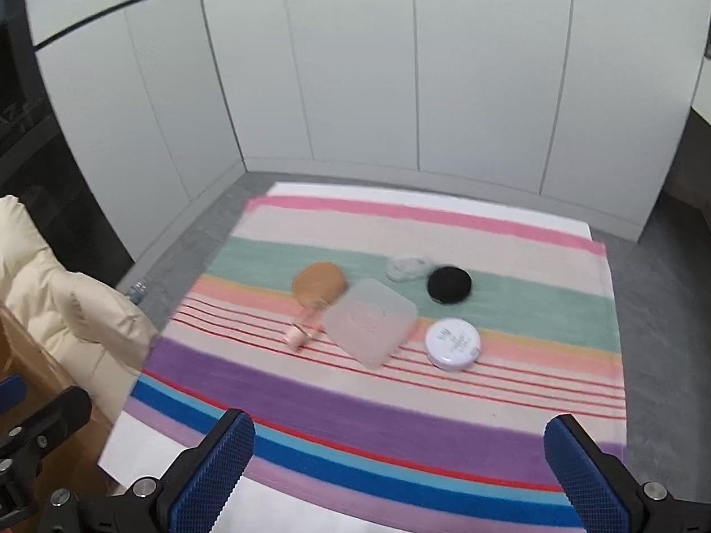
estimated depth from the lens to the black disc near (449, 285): 40.5 centimeters
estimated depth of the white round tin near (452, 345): 34.7 centimeters
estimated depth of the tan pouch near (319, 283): 40.8 centimeters
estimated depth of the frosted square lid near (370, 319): 36.4 centimeters
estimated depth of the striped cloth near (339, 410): 32.7 centimeters
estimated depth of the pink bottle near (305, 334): 36.4 centimeters
